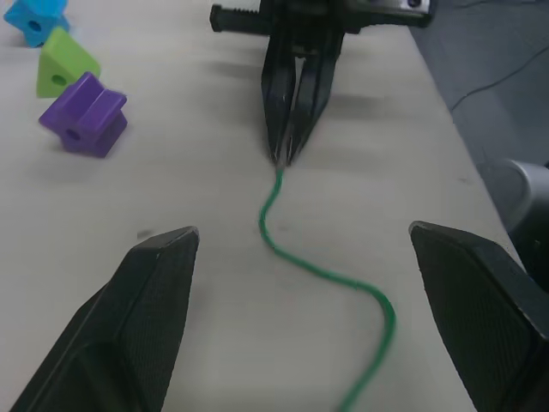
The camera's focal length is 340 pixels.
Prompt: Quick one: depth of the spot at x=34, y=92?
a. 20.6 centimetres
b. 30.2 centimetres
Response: a

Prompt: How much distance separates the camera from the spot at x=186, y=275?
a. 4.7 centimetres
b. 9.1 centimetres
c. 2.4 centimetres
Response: b

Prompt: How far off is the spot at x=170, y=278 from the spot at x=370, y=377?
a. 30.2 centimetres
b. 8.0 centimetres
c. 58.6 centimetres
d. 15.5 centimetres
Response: b

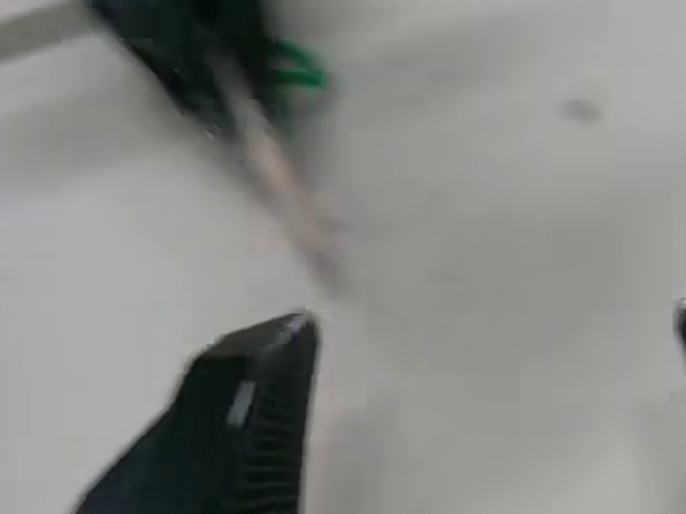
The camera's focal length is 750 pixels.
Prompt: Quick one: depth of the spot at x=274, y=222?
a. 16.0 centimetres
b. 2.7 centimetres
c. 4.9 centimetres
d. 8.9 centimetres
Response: a

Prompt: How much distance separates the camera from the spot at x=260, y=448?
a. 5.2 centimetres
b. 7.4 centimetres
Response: b

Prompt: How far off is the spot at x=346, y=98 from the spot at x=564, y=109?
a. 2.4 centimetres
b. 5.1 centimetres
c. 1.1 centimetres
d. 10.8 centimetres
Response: b

